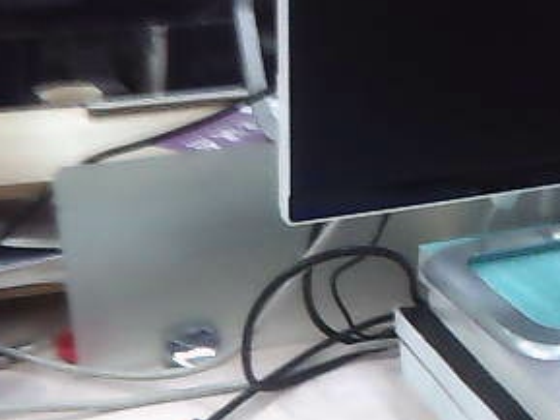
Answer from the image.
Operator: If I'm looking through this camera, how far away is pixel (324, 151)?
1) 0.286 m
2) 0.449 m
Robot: 2)
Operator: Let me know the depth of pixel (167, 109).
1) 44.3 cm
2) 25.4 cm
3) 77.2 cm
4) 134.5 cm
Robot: 3)
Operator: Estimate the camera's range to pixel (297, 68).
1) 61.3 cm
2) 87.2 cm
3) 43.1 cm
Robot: 3)
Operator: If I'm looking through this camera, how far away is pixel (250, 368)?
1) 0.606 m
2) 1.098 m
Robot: 1)
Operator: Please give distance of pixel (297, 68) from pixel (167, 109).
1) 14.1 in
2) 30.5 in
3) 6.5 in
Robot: 1)
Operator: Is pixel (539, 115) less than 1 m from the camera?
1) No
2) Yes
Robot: 2)
